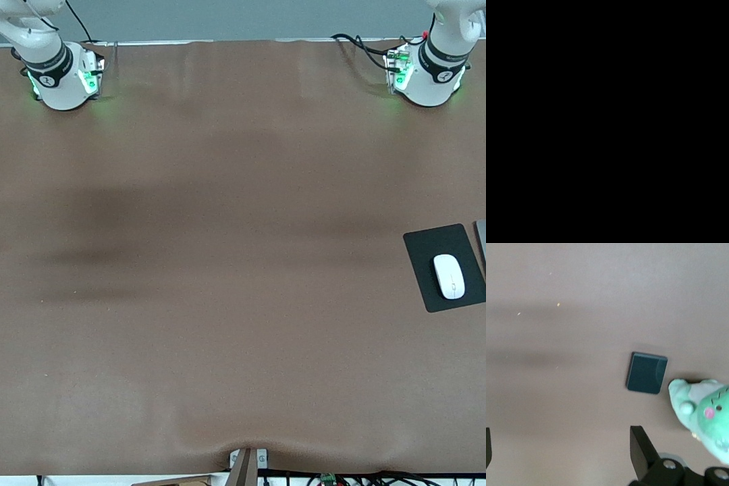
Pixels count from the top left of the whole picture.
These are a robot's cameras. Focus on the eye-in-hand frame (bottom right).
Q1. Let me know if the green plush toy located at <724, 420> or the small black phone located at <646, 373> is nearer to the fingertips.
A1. The green plush toy.

